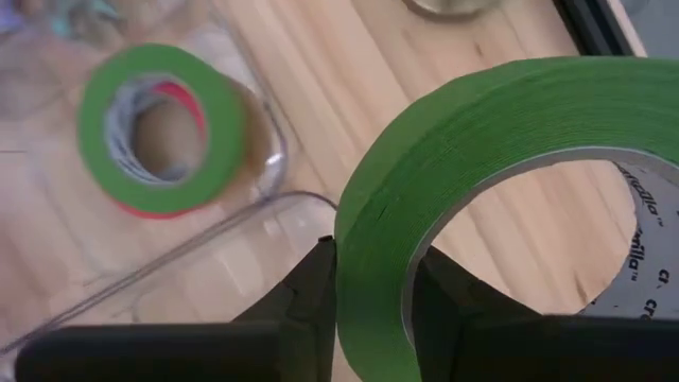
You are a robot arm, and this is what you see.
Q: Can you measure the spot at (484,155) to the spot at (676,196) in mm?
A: Roughly 60 mm
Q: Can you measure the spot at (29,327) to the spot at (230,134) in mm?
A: Roughly 298 mm
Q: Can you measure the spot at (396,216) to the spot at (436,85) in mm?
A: Roughly 228 mm
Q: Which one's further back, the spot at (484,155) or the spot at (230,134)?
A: The spot at (230,134)
